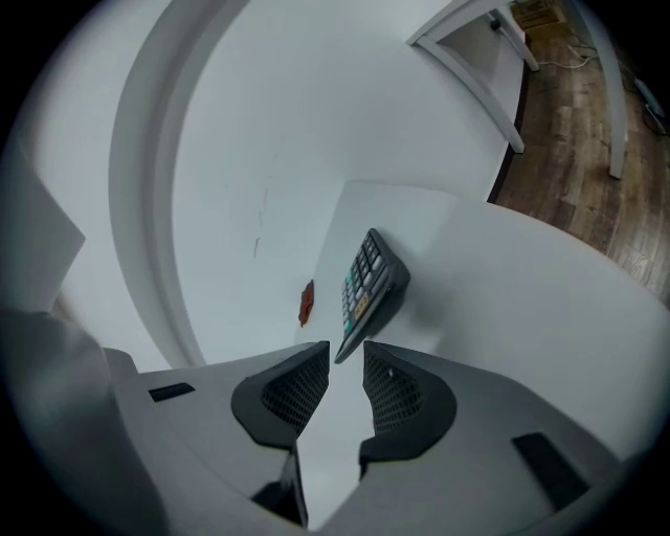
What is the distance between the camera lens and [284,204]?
43.1cm

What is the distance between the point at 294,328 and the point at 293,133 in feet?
2.418

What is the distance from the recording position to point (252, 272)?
517 millimetres

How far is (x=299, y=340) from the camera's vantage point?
1.929ft

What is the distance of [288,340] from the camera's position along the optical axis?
0.731 m

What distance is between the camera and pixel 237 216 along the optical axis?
0.414 metres

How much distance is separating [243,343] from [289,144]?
0.864 m

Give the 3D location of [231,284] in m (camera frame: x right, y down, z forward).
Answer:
(-0.389, 0.070, 0.520)

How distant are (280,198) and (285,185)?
1.53 inches

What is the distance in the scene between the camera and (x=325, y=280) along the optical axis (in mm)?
427

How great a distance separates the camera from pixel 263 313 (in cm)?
61.5

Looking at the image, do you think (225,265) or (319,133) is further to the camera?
(225,265)

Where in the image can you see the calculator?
[367, 289]

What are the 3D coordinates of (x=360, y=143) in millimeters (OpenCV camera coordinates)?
(66, -342, 379)

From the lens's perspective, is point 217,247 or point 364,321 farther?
point 217,247

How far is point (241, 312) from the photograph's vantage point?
589mm

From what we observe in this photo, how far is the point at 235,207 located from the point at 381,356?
0.505 meters
